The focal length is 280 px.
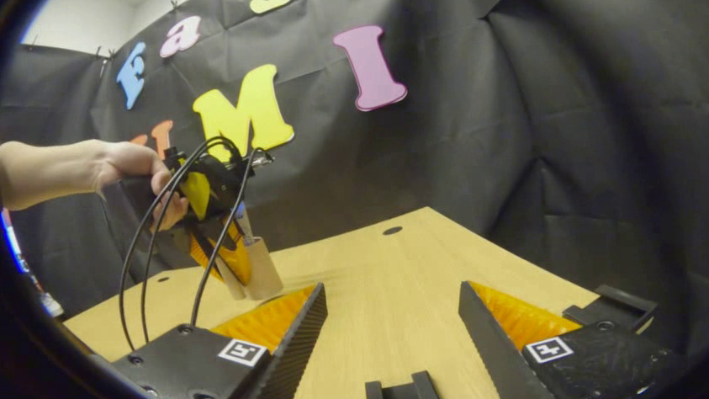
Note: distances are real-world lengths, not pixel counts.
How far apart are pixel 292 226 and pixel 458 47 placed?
2.728 feet

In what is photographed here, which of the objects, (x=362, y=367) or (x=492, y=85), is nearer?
(x=362, y=367)

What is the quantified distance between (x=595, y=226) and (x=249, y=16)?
148.7 cm

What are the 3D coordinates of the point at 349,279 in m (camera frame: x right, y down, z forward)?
(-0.013, 0.164, 0.476)

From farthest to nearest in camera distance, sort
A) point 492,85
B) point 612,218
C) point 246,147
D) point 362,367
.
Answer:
point 246,147, point 492,85, point 612,218, point 362,367

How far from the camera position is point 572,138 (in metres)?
0.493

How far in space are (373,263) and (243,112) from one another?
0.716 meters

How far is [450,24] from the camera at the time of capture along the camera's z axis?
0.655 m

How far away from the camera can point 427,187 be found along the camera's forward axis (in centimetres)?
80.0

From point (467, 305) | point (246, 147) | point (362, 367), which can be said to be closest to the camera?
point (467, 305)

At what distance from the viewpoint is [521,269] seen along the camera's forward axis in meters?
0.285

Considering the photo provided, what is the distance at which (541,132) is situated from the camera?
1.960 feet

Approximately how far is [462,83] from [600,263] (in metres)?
0.734

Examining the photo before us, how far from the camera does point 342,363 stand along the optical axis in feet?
0.784

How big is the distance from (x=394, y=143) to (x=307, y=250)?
17.25 inches

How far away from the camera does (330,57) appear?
0.766 metres

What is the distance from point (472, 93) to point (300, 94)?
53.8cm

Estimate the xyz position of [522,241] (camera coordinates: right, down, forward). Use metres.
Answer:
(0.534, 0.171, 0.749)

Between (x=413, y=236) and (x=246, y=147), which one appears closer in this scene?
(x=413, y=236)

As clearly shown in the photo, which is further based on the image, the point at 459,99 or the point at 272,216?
the point at 272,216

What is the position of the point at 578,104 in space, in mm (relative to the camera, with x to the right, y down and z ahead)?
(515, -236, 431)

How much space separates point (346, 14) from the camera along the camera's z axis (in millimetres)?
747

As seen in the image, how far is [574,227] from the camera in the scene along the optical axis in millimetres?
581
